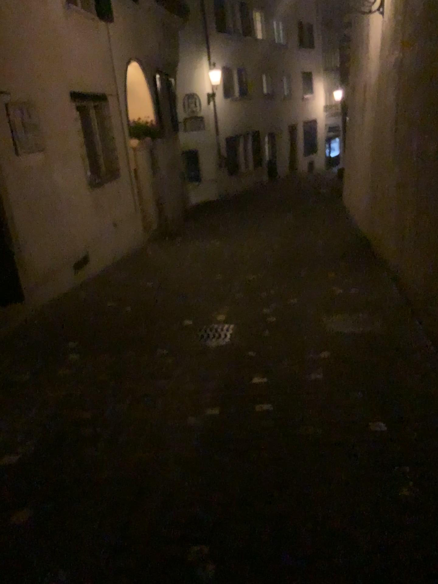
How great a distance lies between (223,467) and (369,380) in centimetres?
130

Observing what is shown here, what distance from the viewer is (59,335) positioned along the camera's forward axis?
476cm

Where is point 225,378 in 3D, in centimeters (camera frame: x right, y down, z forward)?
(6, 68, 359)

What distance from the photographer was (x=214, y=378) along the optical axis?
3602 mm

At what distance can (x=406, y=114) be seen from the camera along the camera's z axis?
455 cm

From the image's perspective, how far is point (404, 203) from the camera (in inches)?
187

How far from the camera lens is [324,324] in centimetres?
456

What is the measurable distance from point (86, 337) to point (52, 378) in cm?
91

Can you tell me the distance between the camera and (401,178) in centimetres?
478

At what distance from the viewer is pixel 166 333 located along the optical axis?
4656 mm

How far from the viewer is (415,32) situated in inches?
168

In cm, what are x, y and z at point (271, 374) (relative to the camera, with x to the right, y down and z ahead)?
(39, 65, 358)

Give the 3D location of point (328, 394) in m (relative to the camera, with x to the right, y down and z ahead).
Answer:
(0.71, 0.70, 3.15)

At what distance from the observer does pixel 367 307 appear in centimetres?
489
